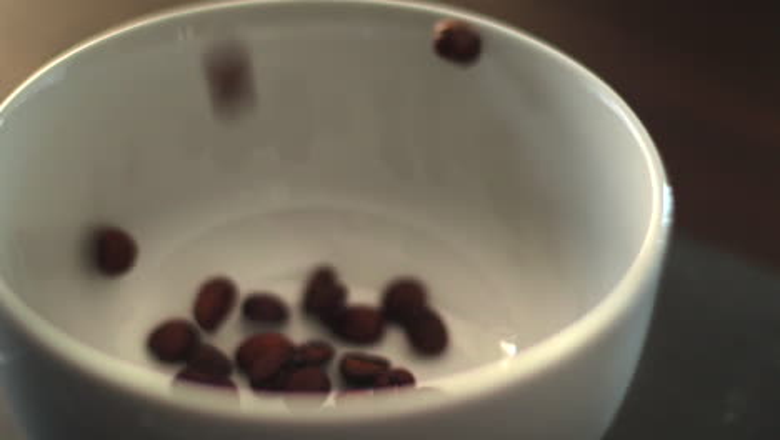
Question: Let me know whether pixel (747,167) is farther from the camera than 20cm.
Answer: Yes.

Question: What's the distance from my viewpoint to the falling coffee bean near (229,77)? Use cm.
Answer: 24.3cm.

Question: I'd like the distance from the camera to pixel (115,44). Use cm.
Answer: 23.3cm.

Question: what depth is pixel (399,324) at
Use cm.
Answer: 24.6cm.

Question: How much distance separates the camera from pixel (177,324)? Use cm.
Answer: 23.8cm.

